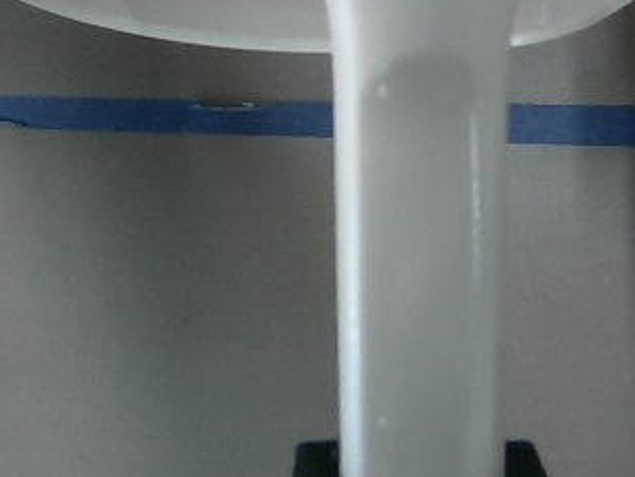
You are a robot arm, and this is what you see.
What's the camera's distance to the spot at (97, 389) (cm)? 31.2 centimeters, roughly.
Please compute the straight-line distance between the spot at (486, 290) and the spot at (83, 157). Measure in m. Around 0.171 meters.
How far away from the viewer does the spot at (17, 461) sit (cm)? Roughly 34.1 centimeters from the viewpoint.
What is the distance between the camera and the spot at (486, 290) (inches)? Somewhere near 5.2 inches.
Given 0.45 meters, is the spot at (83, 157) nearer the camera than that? yes
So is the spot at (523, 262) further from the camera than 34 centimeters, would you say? no
